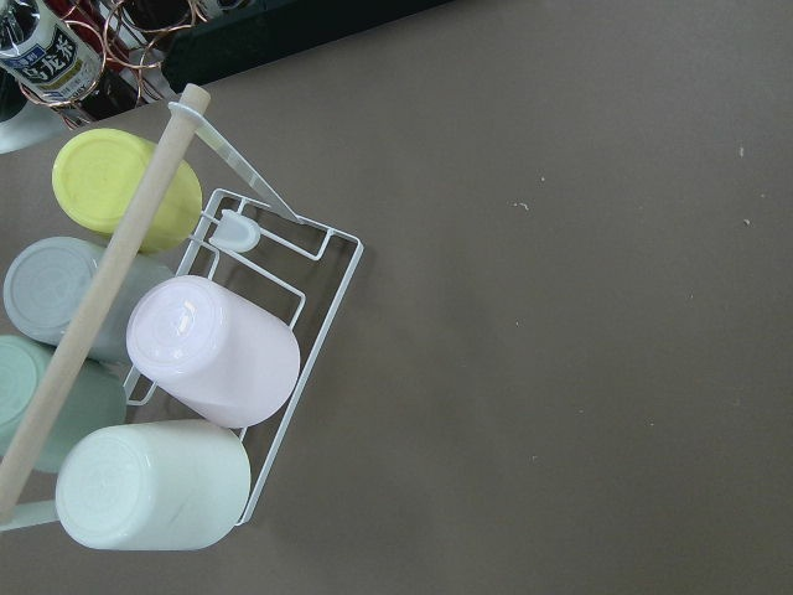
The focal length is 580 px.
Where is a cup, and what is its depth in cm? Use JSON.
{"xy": [213, 350], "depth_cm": 28.7}
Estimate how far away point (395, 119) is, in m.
0.474
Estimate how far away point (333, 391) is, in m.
0.436
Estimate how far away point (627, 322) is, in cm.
41.6
